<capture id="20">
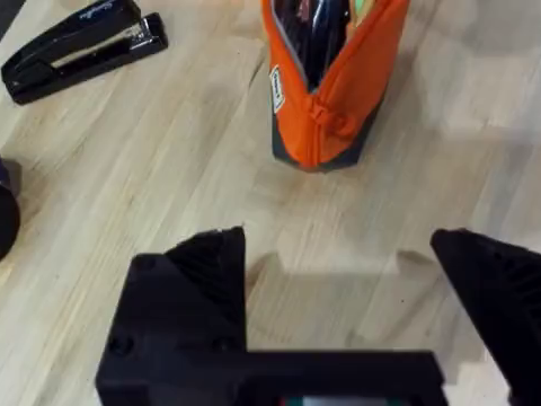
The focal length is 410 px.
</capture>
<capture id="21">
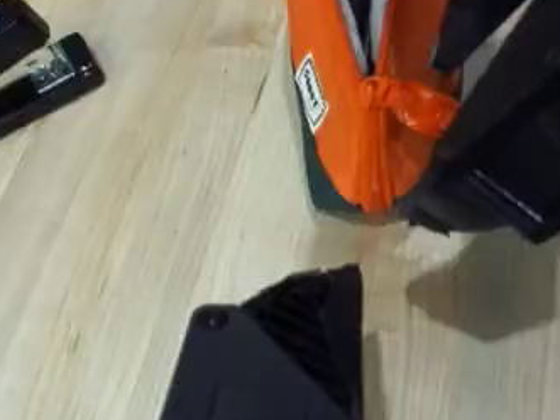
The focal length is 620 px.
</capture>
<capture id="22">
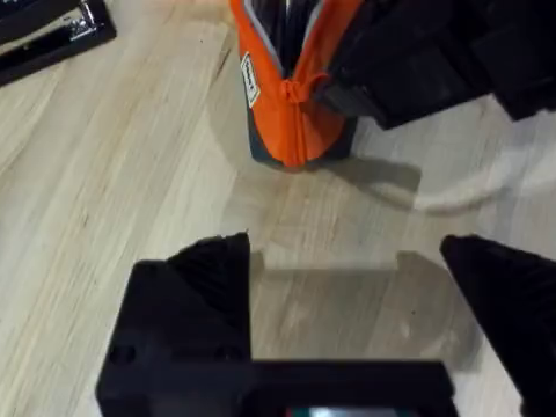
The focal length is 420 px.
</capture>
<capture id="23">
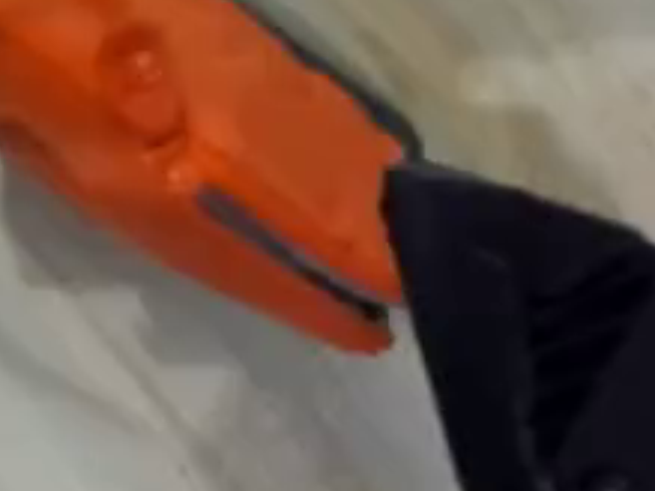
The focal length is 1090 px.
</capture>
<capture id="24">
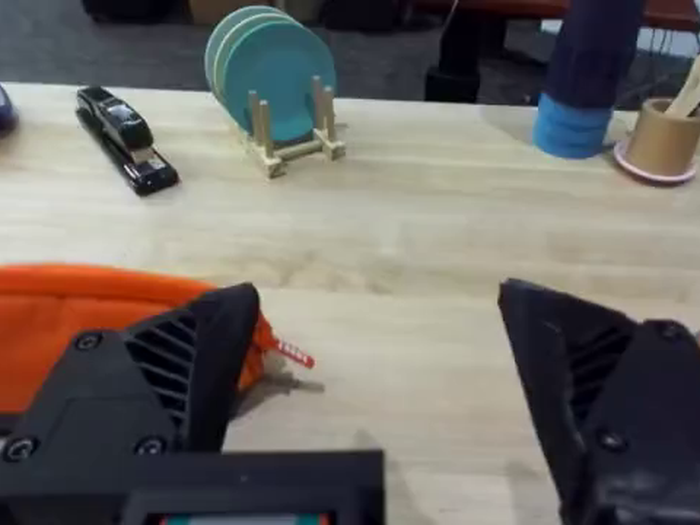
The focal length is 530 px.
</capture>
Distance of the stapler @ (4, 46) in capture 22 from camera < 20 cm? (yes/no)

no

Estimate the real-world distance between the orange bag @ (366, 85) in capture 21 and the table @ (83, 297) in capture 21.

distance from the orange bag @ (366, 85) in capture 21 to the table @ (83, 297) in capture 21 is roughly 19.7 cm

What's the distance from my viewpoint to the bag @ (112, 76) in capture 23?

In camera coordinates, the bag @ (112, 76) in capture 23 has a depth of 27.4 cm.

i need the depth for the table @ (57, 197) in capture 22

The distance between the lens and the table @ (57, 197) in capture 22 is 34.0 cm.

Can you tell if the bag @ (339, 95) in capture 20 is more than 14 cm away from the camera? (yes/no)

yes

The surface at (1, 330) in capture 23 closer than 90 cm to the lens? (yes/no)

yes

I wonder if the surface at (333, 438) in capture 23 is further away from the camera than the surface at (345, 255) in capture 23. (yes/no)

yes

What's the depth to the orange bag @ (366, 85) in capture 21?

The z-distance from the camera to the orange bag @ (366, 85) in capture 21 is 25.6 cm.

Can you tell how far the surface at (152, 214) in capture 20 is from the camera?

The range from the camera to the surface at (152, 214) in capture 20 is 38.6 cm.

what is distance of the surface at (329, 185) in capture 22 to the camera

The distance between the lens and the surface at (329, 185) in capture 22 is 32.8 cm.

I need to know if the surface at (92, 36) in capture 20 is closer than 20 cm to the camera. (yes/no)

no

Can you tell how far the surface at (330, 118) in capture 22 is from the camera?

Looking through the camera, the surface at (330, 118) in capture 22 is about 27.9 cm away.

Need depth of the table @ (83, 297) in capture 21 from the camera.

Relative to the camera, the table @ (83, 297) in capture 21 sits at a depth of 35.1 cm.

